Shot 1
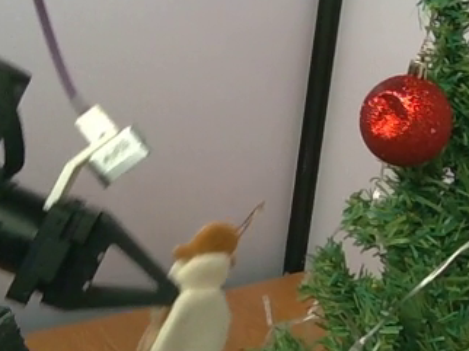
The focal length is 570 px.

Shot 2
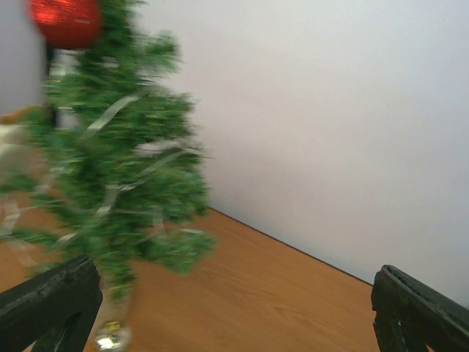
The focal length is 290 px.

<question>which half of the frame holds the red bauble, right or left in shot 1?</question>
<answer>right</answer>
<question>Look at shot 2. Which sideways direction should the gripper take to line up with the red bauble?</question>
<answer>left</answer>
